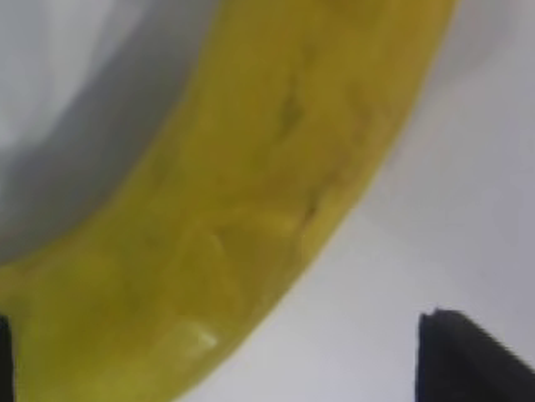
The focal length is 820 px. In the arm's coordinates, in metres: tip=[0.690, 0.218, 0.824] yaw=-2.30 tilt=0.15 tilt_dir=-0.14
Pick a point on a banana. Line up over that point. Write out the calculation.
Banana: pixel (282, 122)
Spot straight below the gripper: (217, 353)
Error right in the image ≈ 0.008 m
Error up in the image ≈ 0.037 m
Image right, in the arm's axes = (cos(yaw), sin(yaw)) = (cos(-2.30), sin(-2.30)) = (-0.666, -0.746)
Image up, in the arm's axes = (-sin(yaw), cos(yaw)) = (0.746, -0.666)
Move = error right * image right + error up * image up = 0.008 * (-0.666, -0.746) + 0.037 * (0.746, -0.666) = (0.022, -0.031) m
Target = tip + move = (0.690, 0.218) + (0.022, -0.031) = (0.712, 0.187) m
Distance to move = sqrt(0.022^2 + (-0.031)^2) = 0.038 m
Already lined up (within 0.02 m)? 0.038 >= 0.02, so no
